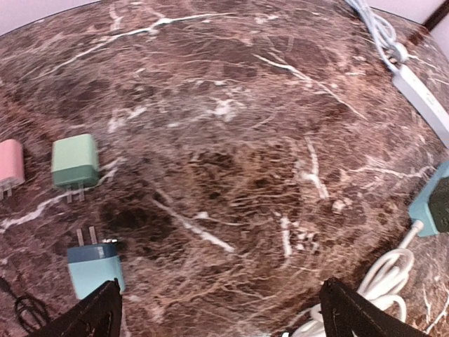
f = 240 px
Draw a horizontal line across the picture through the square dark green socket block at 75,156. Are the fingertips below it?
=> Yes
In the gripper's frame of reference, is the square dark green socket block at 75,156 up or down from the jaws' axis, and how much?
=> 2.2 cm up
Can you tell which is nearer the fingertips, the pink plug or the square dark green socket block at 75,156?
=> The square dark green socket block
